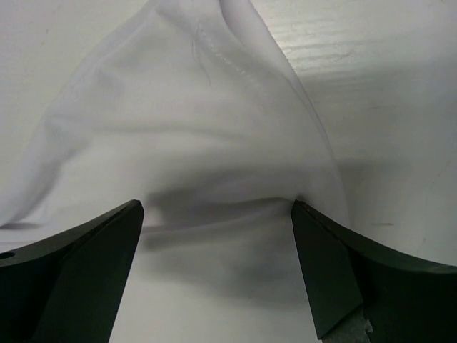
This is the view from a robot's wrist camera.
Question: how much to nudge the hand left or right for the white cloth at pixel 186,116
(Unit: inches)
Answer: 0.6 left

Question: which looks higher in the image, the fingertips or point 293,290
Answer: the fingertips

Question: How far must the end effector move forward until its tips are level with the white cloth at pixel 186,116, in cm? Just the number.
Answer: 3.8

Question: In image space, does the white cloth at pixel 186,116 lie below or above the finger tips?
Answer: above

